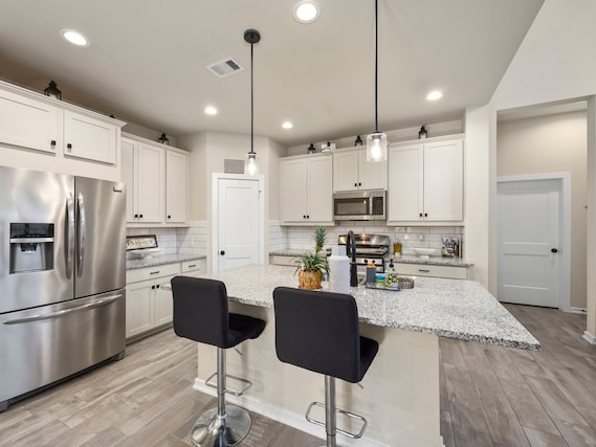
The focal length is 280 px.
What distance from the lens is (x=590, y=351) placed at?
2.90 m

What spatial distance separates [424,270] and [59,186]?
3675 mm

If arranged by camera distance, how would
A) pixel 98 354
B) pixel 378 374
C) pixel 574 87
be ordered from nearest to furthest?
pixel 378 374
pixel 98 354
pixel 574 87

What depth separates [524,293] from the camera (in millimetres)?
4499

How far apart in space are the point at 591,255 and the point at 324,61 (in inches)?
139

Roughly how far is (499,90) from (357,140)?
1746 mm

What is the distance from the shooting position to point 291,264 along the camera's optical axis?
400 centimetres

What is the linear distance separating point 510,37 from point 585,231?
365cm

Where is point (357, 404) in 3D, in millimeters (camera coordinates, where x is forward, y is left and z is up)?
(1641, -349, -1070)

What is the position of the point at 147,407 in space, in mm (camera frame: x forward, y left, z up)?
(1962, 1096, -1336)

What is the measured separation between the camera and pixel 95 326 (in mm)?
2378

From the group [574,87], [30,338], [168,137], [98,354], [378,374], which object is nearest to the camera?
[378,374]

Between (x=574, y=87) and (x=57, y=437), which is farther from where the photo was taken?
(x=574, y=87)

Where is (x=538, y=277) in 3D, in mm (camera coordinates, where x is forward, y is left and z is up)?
(4394, -3717, -844)

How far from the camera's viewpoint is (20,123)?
211 cm

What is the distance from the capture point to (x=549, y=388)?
2250 mm

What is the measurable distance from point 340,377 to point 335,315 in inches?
10.6

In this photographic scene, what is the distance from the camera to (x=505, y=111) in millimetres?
3512

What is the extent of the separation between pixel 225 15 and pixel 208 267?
3041 mm

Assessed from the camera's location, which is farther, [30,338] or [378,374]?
[30,338]

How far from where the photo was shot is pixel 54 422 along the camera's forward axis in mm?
1787

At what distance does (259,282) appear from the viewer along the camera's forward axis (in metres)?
1.96

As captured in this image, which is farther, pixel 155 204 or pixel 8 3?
pixel 155 204
